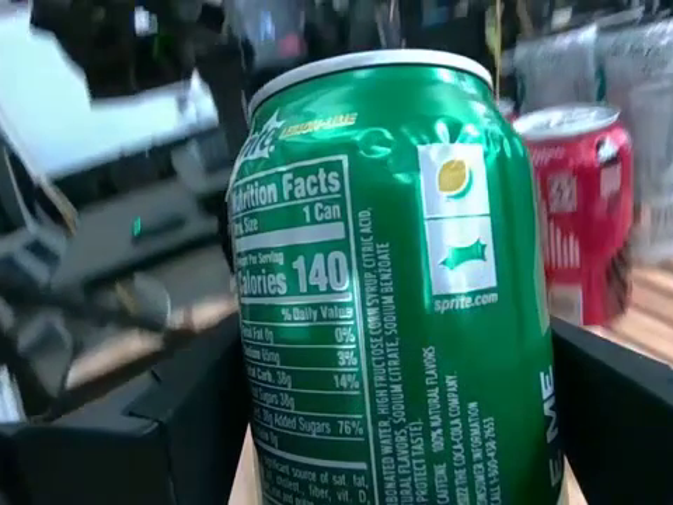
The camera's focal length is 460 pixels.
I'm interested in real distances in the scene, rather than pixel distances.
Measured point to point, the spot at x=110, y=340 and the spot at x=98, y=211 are 75.3 cm apart.
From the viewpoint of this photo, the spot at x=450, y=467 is 6.9 cm away.
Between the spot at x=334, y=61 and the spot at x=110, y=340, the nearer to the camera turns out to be the spot at x=334, y=61.
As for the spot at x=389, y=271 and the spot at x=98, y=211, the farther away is the spot at x=98, y=211.
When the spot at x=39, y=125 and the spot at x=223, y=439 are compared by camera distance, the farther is the spot at x=39, y=125.
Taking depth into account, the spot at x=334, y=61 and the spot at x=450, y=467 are 7.1 cm apart.
